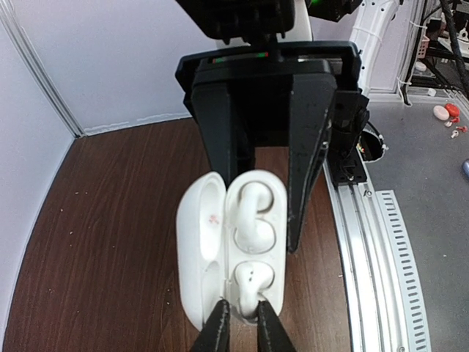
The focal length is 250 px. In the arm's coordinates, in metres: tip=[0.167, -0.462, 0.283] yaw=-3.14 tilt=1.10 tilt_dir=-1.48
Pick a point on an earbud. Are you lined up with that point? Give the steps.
Earbud: at (254, 275)
Spot straight below the gripper: (243, 311)
Offset right in the picture ~ 0.007 m
Offset up in the picture ~ 0.012 m
Picture right, in the arm's axes = (cos(yaw), sin(yaw)) = (cos(-3.14), sin(-3.14)) = (-1.000, -0.002)
Picture up, in the arm's axes = (-sin(yaw), cos(yaw)) = (0.002, -1.000)
Move = offset right * picture right + offset up * picture up = 0.007 * (-1.000, -0.002) + 0.012 * (0.002, -1.000) = (-0.007, -0.012) m
Goal = tip + move = (0.167, -0.462) + (-0.007, -0.012) = (0.160, -0.474) m
Distance to move = sqrt((-0.007)**2 + (-0.012)**2) = 0.014 m
Lined up (within 0.02 m)? 0.014 < 0.02, so yes
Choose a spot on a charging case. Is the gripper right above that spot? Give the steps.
Charging case: at (209, 252)
Spot straight below the gripper: (243, 311)
Offset right in the picture ~ -0.008 m
Offset up in the picture ~ 0.018 m
Picture right, in the arm's axes = (cos(yaw), sin(yaw)) = (cos(-3.14), sin(-3.14)) = (-1.000, -0.002)
Picture up, in the arm's axes = (-sin(yaw), cos(yaw)) = (0.002, -1.000)
Move = offset right * picture right + offset up * picture up = -0.008 * (-1.000, -0.002) + 0.018 * (0.002, -1.000) = (0.008, -0.018) m
Goal = tip + move = (0.167, -0.462) + (0.008, -0.018) = (0.175, -0.480) m
Distance to move = sqrt(0.008**2 + (-0.018)**2) = 0.01970 m
Lined up (within 0.02 m)? 0.01970 < 0.02, so yes
